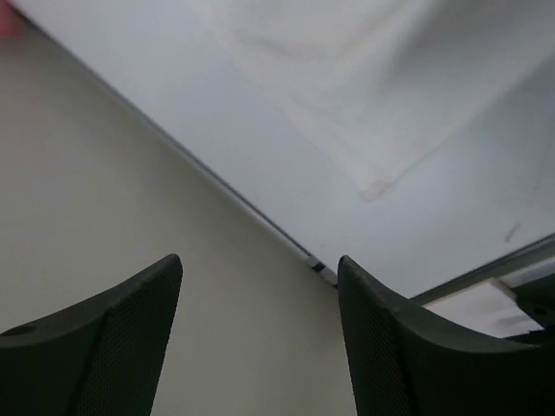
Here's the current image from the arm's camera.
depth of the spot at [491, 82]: 18.0 cm
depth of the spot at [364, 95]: 22.3 cm
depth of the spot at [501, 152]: 19.8 cm
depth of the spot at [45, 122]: 39.8 cm
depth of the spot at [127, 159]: 40.8 cm
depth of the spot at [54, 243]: 34.7 cm
